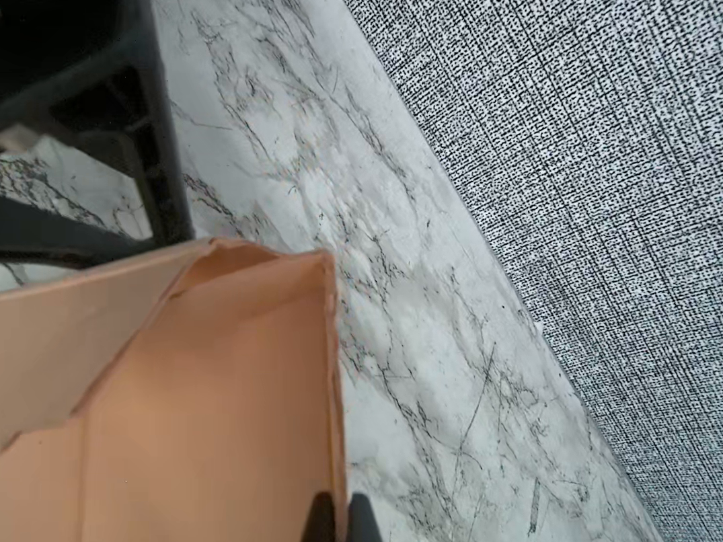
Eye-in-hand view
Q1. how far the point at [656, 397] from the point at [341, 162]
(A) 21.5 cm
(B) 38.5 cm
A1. B

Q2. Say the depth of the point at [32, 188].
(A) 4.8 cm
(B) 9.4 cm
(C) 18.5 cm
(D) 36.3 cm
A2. C

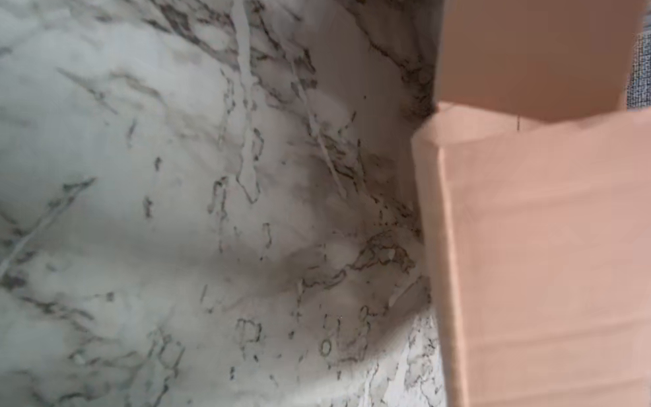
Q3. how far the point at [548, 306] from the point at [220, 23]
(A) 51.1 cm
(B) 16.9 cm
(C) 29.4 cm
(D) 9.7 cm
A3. D

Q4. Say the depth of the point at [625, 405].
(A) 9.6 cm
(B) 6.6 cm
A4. A

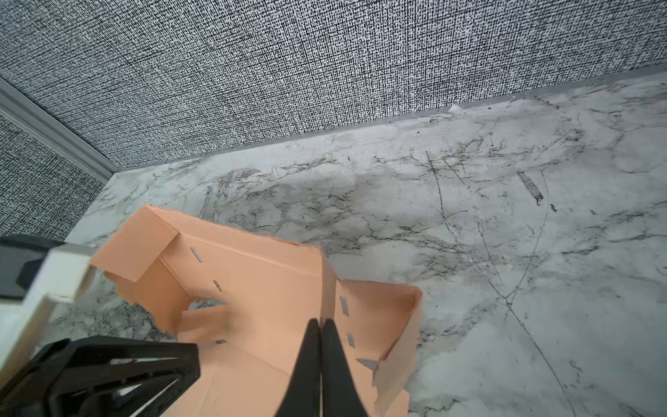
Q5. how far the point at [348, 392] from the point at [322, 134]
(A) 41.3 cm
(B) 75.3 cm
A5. A

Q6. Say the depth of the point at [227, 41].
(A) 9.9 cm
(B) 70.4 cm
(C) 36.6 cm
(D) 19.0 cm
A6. C

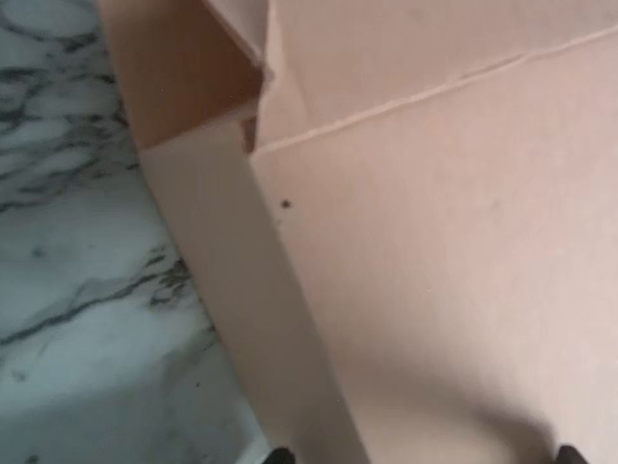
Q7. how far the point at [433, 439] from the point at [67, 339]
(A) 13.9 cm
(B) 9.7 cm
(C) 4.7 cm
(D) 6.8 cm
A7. D

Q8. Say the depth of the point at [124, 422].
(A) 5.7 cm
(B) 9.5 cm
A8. B

